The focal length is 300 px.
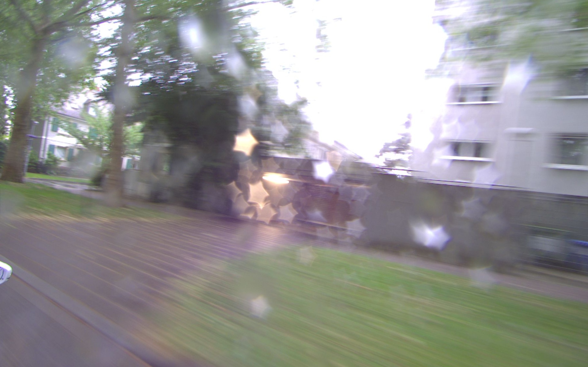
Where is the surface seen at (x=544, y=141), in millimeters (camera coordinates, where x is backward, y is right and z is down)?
(-12443, 10281, -2007)

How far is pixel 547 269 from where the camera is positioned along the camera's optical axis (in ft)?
32.6

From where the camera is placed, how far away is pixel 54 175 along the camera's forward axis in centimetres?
3237

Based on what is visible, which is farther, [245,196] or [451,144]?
[451,144]

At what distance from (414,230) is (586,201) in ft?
21.4

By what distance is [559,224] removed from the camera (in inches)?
426

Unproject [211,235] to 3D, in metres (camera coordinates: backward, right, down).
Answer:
(-8.42, -2.34, 1.18)

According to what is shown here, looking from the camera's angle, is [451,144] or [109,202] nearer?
[109,202]

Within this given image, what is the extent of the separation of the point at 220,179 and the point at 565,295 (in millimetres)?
13308

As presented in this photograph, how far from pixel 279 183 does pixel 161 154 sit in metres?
11.2

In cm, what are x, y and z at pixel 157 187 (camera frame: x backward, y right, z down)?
(-1738, -794, -24)

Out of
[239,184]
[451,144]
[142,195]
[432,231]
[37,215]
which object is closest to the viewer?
[37,215]

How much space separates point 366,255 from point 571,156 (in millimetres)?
10903

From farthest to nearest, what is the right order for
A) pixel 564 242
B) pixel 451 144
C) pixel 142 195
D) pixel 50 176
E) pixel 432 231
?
pixel 50 176
pixel 451 144
pixel 142 195
pixel 564 242
pixel 432 231

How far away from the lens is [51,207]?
27.3 feet

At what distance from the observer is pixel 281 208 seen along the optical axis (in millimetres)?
16505

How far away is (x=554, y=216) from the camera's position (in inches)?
431

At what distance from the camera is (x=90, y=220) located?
26.0 feet

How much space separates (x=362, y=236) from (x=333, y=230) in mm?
5333

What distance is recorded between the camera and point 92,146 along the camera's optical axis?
101 feet

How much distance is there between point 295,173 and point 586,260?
10.2m

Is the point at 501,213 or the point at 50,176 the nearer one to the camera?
the point at 501,213

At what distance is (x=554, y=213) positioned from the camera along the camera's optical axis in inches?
430
